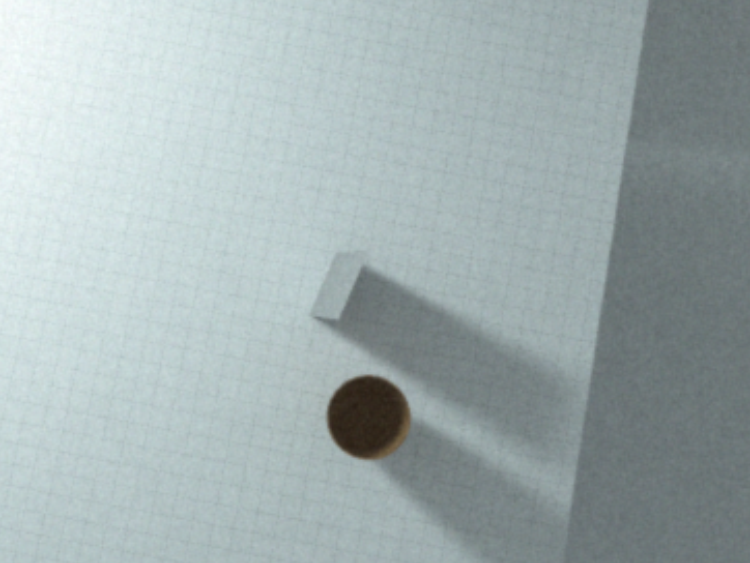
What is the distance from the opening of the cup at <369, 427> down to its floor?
~90 mm
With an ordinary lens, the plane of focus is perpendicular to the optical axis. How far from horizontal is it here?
~7°
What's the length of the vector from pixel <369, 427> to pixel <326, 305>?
~124 mm
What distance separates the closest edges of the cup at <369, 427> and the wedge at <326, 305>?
~50 mm
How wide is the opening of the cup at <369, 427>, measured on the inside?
~69 mm
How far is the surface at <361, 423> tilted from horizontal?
~0°
